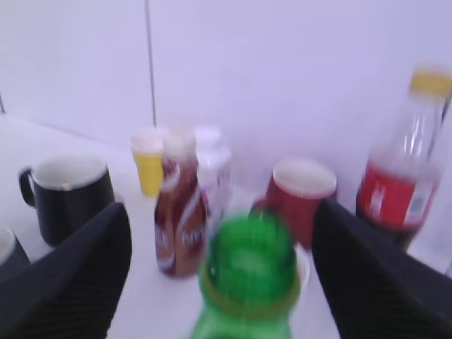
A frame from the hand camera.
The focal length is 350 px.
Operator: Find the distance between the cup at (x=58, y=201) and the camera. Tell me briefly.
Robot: Looks like 14.6 in.
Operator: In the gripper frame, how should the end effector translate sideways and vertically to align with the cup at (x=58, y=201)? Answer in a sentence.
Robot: Move 6.8 in left and 4.9 in down.
